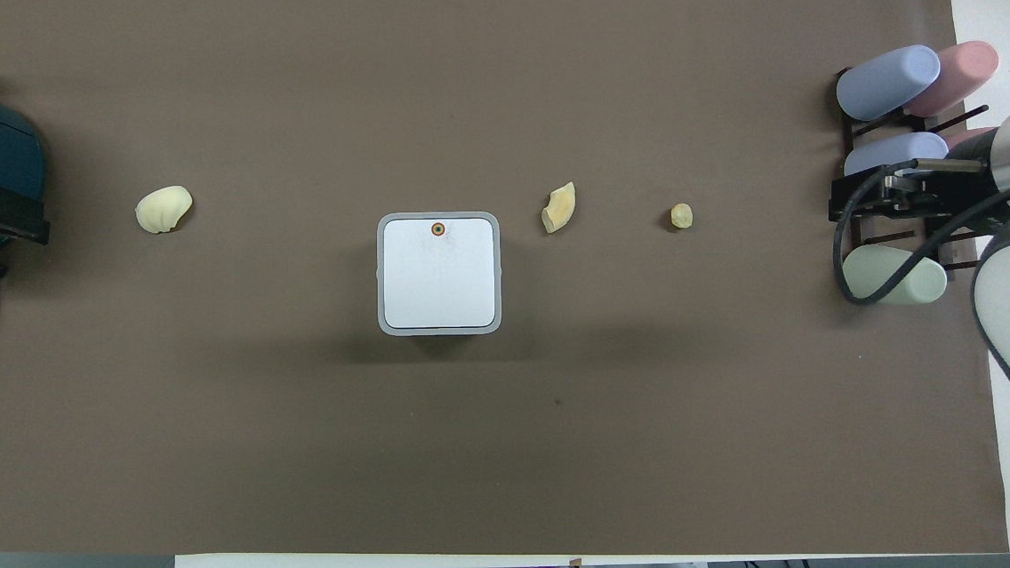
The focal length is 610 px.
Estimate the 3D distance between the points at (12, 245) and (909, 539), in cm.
128.7
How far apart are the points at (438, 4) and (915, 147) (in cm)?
64.7
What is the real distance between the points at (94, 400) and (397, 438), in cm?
41.8
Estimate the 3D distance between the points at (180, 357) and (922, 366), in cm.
102.4
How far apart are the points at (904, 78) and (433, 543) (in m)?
0.849
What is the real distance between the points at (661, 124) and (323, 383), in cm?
60.5
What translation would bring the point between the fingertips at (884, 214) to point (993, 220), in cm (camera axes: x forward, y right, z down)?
-14.2, -2.7, 1.1
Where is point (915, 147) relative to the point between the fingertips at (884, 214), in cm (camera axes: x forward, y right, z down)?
18.8, 17.4, -9.3
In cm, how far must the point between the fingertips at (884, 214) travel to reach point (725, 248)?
29.4
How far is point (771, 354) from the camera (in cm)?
84.2
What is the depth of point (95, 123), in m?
0.879
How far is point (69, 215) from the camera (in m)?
0.862
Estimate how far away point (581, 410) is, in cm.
83.6
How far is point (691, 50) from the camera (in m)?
0.886
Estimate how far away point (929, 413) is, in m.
0.836
